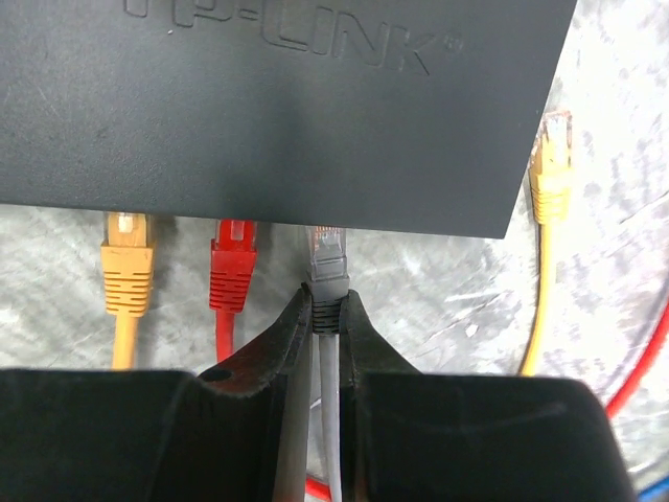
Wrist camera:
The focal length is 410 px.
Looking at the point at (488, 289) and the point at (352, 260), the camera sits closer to the point at (352, 260).
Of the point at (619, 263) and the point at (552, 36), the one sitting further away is the point at (619, 263).
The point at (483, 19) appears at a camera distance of 11 centimeters.
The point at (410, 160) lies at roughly 12 centimeters from the camera.
